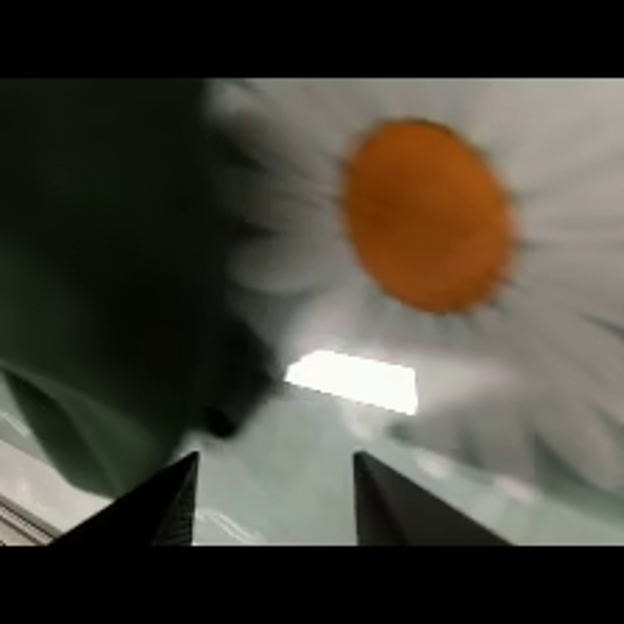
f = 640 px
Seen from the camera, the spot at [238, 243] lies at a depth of 6.9 inches.
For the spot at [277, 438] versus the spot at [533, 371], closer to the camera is the spot at [533, 371].
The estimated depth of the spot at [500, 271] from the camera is 5.1 inches.
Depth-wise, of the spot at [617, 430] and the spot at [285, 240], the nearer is the spot at [617, 430].
